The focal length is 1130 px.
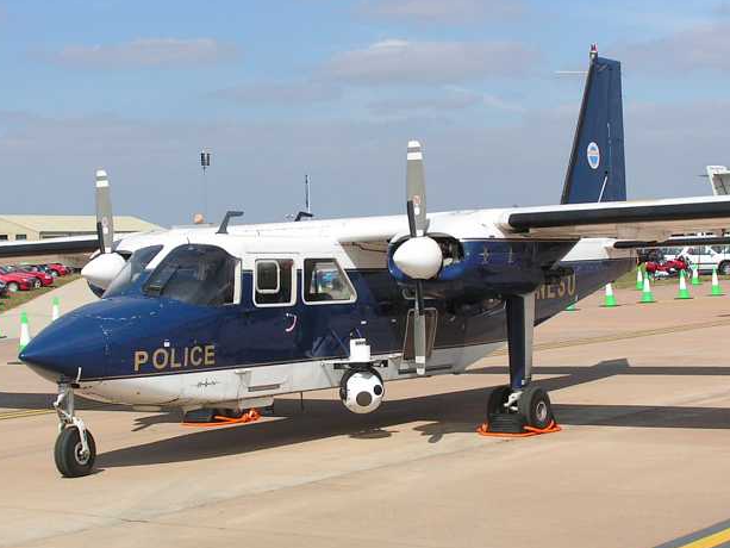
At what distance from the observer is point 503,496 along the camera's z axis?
32.9 ft

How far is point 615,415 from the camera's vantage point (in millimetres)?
15062

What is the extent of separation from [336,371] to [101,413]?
197 inches

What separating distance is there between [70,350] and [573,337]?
19123mm

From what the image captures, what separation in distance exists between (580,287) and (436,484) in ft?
22.3

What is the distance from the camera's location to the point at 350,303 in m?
13.7

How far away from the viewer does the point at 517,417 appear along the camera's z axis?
13643 millimetres

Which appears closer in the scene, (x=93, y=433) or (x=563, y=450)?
(x=563, y=450)

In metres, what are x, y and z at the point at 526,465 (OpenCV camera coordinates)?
(1.66, 1.96, 11.59)

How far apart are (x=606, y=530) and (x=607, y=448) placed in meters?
3.96

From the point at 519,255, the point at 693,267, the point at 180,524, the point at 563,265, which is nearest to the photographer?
the point at 180,524

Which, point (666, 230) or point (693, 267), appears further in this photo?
point (693, 267)

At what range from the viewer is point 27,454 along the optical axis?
1327cm

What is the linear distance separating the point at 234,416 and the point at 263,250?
335 cm

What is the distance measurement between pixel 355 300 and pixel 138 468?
337 centimetres

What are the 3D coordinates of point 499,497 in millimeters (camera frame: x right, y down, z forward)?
(1186, 1968, 9959)

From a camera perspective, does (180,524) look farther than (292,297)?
No

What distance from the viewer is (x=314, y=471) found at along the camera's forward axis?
38.0 ft

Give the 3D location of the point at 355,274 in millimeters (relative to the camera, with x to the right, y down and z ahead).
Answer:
(-117, 8, 13926)

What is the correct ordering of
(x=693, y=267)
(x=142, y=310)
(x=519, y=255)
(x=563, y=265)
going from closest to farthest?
(x=142, y=310) < (x=519, y=255) < (x=563, y=265) < (x=693, y=267)

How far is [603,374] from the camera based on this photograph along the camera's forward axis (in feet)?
66.3

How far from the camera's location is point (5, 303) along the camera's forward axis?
156 feet

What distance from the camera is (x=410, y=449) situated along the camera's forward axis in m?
12.8
